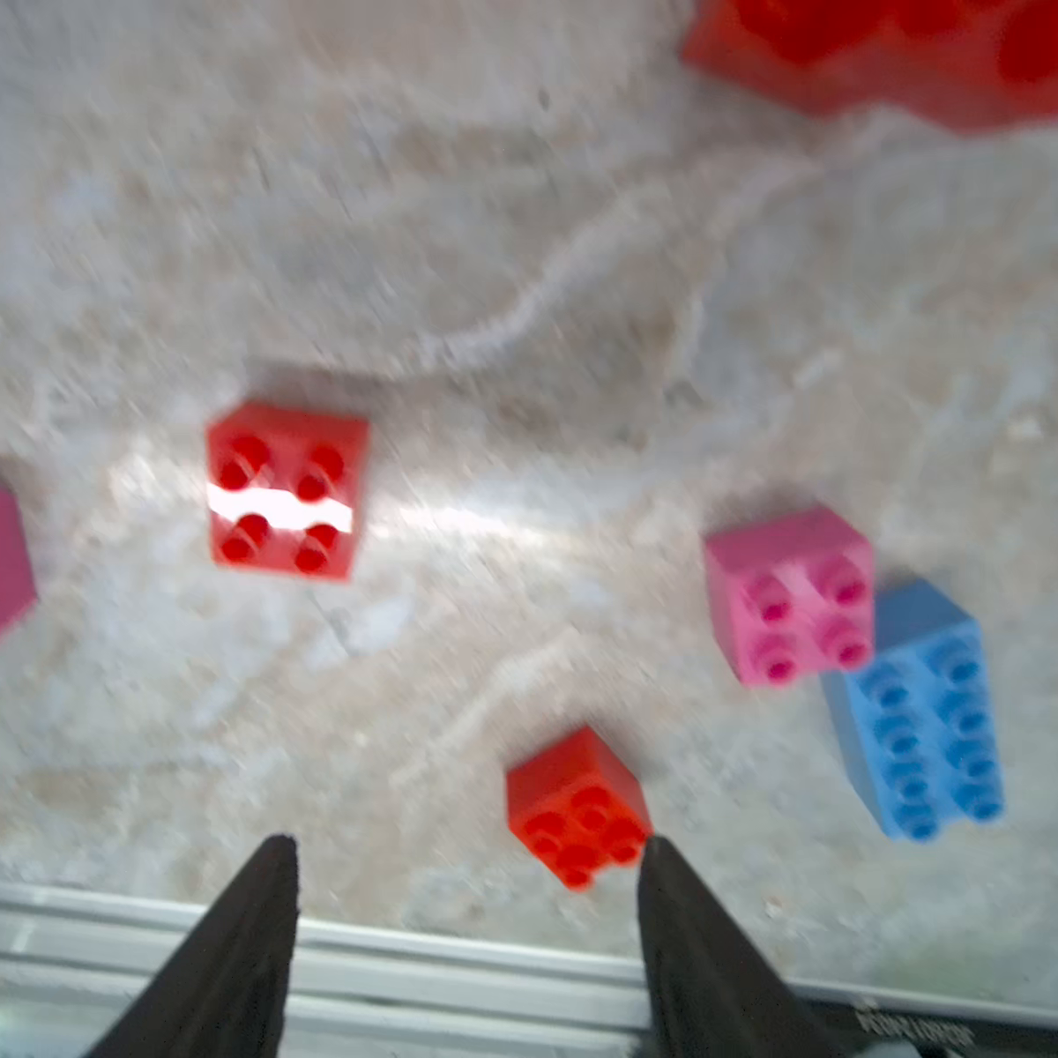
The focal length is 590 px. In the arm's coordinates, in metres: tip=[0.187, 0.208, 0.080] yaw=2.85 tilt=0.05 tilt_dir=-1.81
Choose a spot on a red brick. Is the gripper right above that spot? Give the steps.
Red brick: pixel (905, 56)
Where the gripper would land: (483, 614)
Gap right in the image: about 0.063 m
Gap up in the image: about 0.111 m
Image right, in the arm's axes = (cos(yaw), sin(yaw)) = (cos(2.85), sin(2.85)) = (-0.958, 0.287)
Image up, in the arm's axes = (-sin(yaw), cos(yaw)) = (-0.287, -0.958)
Move = gap right * image right + gap up * image up = 0.063 * (-0.958, 0.287) + 0.111 * (-0.287, -0.958) = (-0.092, -0.088) m
Goal = tip + move = (0.187, 0.208) + (-0.092, -0.088) = (0.095, 0.120) m
Length of the move = sqrt((-0.092)^2 + (-0.088)^2) = 0.127 m
Lined up (within 0.02 m)? 0.127 >= 0.02, so no
